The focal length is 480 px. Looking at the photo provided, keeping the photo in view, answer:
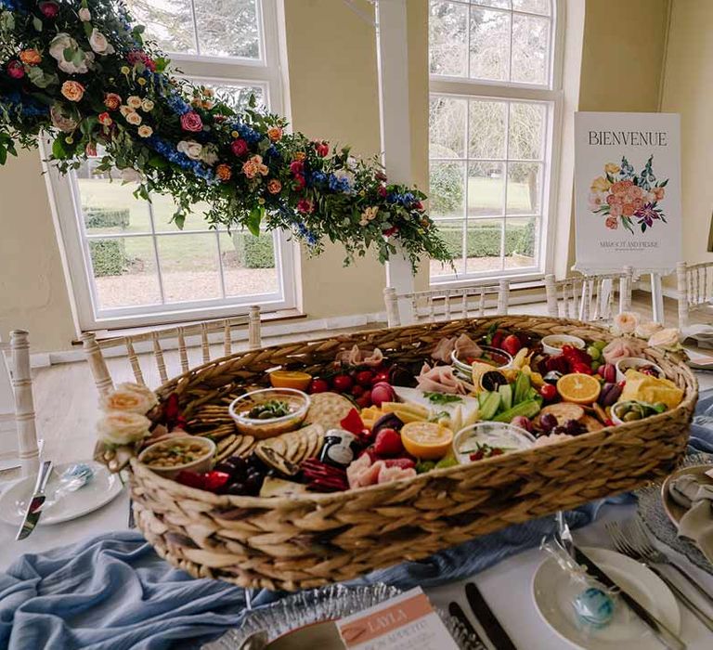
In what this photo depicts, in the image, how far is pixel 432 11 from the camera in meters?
3.58

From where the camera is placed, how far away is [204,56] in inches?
123

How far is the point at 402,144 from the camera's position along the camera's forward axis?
1645mm

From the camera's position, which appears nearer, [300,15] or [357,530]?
[357,530]

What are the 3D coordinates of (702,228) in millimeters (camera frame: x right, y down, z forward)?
(2887, -802, 4039)

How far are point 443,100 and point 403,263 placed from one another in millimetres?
2603

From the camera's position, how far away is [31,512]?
2.48ft

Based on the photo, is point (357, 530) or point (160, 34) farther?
point (160, 34)

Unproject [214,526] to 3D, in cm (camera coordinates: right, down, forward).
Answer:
(-13, 19, 45)

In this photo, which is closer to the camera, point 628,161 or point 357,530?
point 357,530

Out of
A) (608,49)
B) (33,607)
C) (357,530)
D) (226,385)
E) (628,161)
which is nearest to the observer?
(357,530)

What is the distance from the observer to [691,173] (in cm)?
411

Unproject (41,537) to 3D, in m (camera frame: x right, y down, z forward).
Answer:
(-0.47, 0.31, 0.72)

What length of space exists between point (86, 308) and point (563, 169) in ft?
13.0

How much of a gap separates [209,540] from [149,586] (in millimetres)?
226

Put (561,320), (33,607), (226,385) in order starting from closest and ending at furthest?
(33,607) < (226,385) < (561,320)

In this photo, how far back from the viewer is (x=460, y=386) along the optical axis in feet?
2.78

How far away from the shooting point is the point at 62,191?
3057 millimetres

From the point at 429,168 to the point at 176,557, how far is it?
3.62 metres

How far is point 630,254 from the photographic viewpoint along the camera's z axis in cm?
283

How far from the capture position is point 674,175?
9.21 ft

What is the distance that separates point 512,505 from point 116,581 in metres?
0.50

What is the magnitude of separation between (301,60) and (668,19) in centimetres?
327
